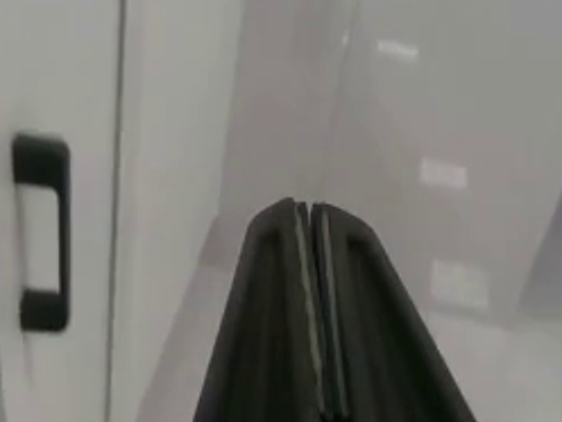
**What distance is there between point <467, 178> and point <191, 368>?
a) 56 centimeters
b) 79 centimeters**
a) 56 centimeters

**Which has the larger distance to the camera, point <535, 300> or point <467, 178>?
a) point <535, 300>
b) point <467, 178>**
a) point <535, 300>

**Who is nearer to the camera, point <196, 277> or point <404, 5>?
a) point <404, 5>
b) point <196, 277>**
a) point <404, 5>

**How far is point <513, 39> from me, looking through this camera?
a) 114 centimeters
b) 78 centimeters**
a) 114 centimeters

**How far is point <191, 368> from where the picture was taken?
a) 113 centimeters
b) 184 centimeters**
a) 113 centimeters

